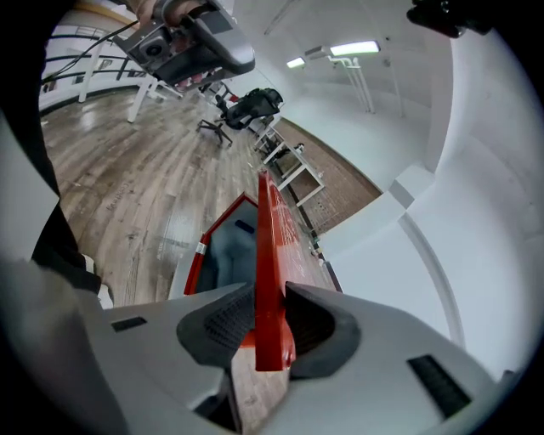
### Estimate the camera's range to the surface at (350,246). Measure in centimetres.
About 169.0 cm.

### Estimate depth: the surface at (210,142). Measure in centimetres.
Estimated at 155.4 cm.

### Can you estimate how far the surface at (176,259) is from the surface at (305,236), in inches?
Somewhere around 72.8 in.

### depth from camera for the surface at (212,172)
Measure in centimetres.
The depth is 120.2 cm.

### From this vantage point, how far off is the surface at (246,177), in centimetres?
I'd estimate 174.3 cm.

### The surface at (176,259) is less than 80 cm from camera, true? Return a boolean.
true

